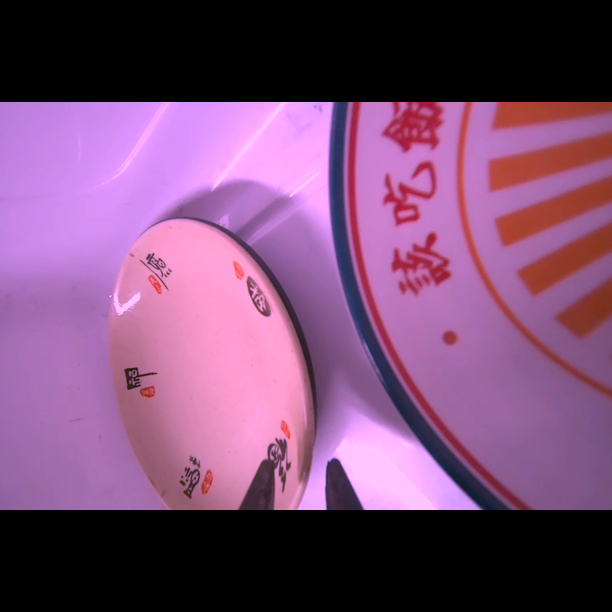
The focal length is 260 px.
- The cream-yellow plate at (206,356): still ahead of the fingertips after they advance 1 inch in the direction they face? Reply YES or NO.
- YES
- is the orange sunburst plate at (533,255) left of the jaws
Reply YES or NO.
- NO
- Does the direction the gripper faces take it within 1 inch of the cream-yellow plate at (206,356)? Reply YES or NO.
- NO
